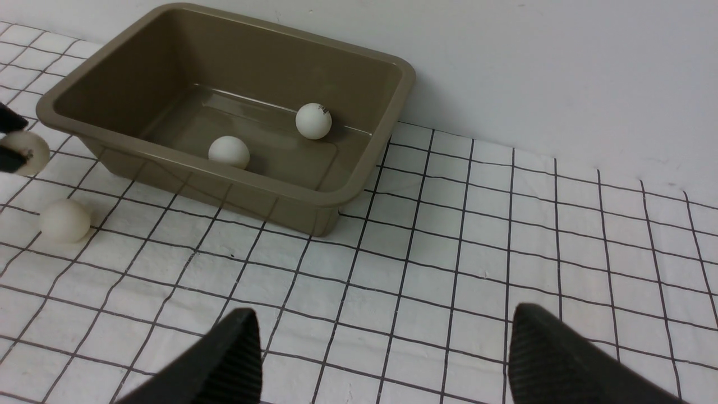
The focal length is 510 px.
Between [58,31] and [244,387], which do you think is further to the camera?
[58,31]

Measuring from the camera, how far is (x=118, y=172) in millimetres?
515

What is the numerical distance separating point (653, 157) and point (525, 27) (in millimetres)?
211

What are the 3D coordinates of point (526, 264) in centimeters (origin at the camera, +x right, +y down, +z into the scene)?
(15.2, 5.1, 49.6)

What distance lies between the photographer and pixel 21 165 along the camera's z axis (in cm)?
39.2

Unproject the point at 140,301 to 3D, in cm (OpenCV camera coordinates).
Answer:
(-19.5, 7.6, 43.5)

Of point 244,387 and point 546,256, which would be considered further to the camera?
point 546,256

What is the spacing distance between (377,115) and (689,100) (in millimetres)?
318

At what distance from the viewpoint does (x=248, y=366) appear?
4.20 inches

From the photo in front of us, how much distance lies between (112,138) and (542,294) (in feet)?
1.33

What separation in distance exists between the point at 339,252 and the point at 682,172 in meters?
0.39

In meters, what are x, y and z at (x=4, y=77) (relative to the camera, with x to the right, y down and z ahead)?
(-0.441, -0.161, 0.614)

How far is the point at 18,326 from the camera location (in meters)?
0.41

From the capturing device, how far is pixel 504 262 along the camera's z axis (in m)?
0.49

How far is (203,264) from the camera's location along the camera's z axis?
464 mm

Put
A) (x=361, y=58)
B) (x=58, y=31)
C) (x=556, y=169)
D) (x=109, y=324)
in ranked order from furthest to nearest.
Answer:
(x=58, y=31)
(x=556, y=169)
(x=361, y=58)
(x=109, y=324)

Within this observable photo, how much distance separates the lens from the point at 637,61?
49.4 cm

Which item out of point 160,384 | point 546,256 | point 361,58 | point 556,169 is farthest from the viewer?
point 556,169

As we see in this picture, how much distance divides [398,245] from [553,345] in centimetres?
40.3

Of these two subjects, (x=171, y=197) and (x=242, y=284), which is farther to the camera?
(x=171, y=197)

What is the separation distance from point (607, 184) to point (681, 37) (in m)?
0.17

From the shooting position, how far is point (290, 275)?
0.46 m

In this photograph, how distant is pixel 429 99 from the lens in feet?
1.95
